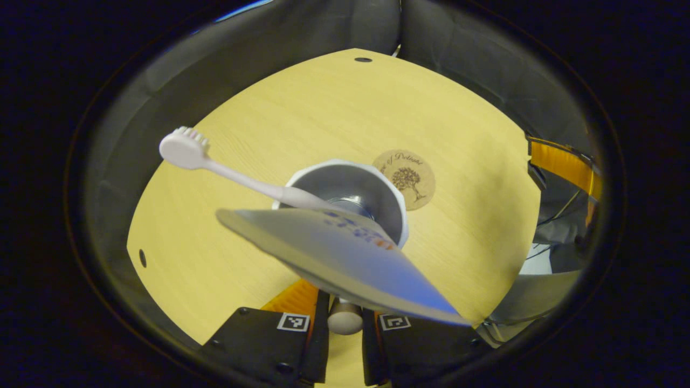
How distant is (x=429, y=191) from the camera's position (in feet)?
0.72

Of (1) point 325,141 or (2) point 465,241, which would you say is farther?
(1) point 325,141

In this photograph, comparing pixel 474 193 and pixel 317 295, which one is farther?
pixel 474 193

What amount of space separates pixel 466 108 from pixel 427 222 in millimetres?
356

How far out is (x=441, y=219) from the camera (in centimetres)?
20.8

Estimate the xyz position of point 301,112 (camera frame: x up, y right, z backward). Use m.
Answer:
(0.195, -0.088, -0.301)

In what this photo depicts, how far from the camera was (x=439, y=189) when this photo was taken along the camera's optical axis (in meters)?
0.22

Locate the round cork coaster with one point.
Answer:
(404, 179)

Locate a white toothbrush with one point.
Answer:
[186,151]

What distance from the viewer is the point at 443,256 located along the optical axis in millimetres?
193

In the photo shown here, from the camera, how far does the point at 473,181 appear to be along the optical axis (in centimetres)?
22.3

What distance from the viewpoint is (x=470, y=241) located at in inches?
7.80

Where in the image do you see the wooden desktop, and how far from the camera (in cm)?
(323, 108), 30.0 cm

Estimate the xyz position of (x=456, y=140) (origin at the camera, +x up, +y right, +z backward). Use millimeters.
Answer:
(117, 205, -251)

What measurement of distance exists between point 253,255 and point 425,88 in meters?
0.54

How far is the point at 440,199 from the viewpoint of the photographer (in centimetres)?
21.5

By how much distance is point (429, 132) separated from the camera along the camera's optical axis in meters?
0.26

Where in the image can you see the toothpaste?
[345, 253]

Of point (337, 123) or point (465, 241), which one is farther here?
point (337, 123)

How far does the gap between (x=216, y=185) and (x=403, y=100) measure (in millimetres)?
416

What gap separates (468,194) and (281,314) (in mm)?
280
